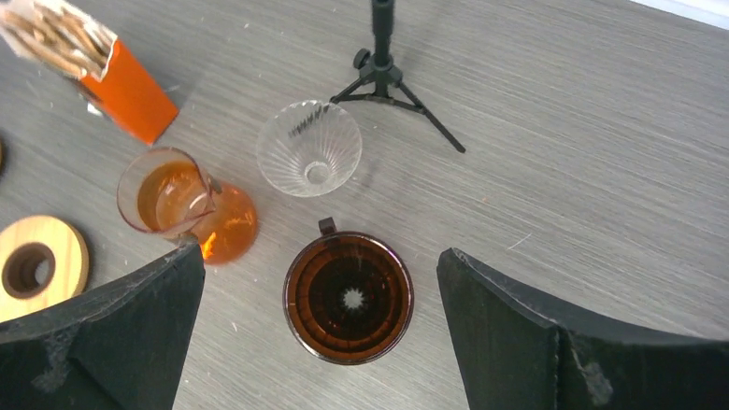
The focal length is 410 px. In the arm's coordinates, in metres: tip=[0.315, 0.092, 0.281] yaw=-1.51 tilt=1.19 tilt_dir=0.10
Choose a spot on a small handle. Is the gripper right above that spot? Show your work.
Small handle: at (325, 224)
Where the gripper would land: (350, 308)
Gap right in the image ≈ -0.018 m
Gap up in the image ≈ 0.066 m
Image right, in the arm's axes = (cos(yaw), sin(yaw)) = (cos(-1.51), sin(-1.51)) = (0.061, -0.998)
Image up, in the arm's axes = (-sin(yaw), cos(yaw)) = (0.998, 0.061)
Move = gap right * image right + gap up * image up = -0.018 * (0.061, -0.998) + 0.066 * (0.998, 0.061) = (0.065, 0.022) m
Goal = tip + move = (0.315, 0.092) + (0.065, 0.022) = (0.380, 0.114) m
Length of the move = sqrt(0.065^2 + 0.022^2) = 0.069 m
Lined up (within 0.02 m)? 0.069 >= 0.02, so no
